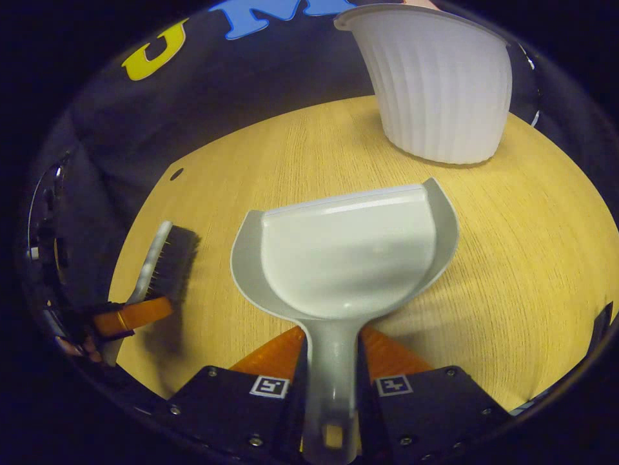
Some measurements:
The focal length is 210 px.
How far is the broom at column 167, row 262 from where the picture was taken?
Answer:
20.6 cm
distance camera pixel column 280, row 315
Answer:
13.1 cm
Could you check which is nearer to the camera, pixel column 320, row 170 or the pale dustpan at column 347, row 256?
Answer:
The pale dustpan at column 347, row 256
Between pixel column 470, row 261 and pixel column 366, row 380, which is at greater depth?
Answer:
Pixel column 470, row 261
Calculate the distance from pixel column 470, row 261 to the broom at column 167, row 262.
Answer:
30.9 cm
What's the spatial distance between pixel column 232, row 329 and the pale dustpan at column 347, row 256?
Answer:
13.0 cm
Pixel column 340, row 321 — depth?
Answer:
11.8 cm
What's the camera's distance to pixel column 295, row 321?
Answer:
12.4 cm
